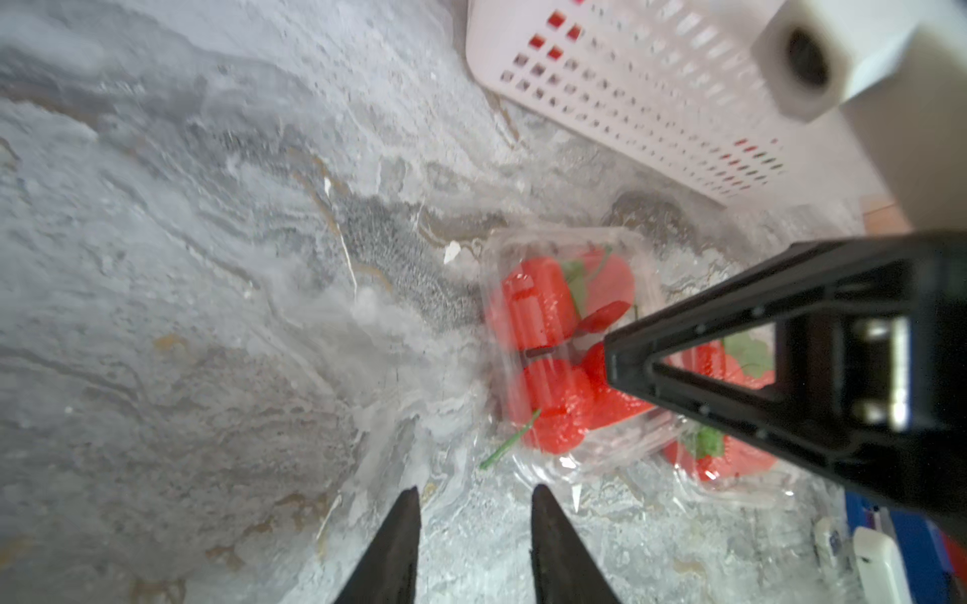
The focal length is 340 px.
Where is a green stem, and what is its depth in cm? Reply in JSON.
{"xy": [491, 460], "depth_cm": 15.5}
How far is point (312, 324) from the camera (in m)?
0.14
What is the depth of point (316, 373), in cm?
13.3
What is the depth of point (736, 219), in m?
0.30
